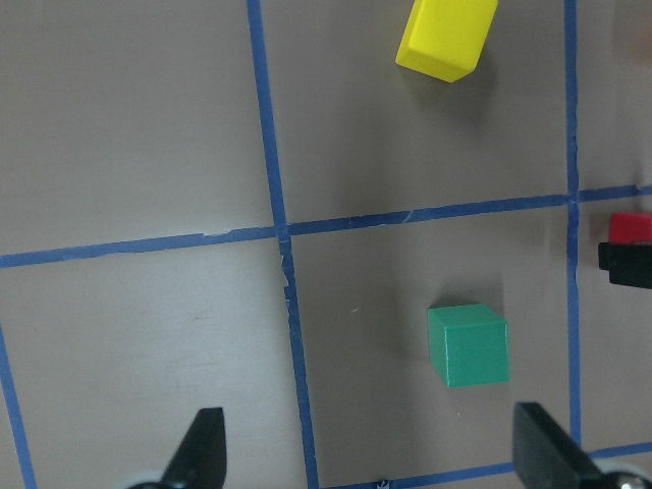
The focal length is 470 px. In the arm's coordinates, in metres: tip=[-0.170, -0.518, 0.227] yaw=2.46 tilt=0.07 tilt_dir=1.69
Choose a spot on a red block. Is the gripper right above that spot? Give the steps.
Red block: pixel (630, 228)
Going straight down, the gripper lands at: (328, 271)
Gap right in the picture ≈ 0.249 m
Gap up in the picture ≈ 0.032 m
Picture right, in the arm's axes = (cos(yaw), sin(yaw)) = (cos(2.46), sin(2.46)) = (-0.777, 0.630)
Picture up, in the arm's axes = (-sin(yaw), cos(yaw)) = (-0.630, -0.777)
Move = gap right × picture right + gap up × picture up = 0.249 × (-0.777, 0.630) + 0.032 × (-0.630, -0.777) = (-0.214, 0.132) m
New position = tip + move = (-0.170, -0.518) + (-0.214, 0.132) = (-0.384, -0.386) m
Length of the move = √((-0.214)² + 0.132²) = 0.251 m
Lined up (within 0.02 m)? 0.251 ≥ 0.02, so no
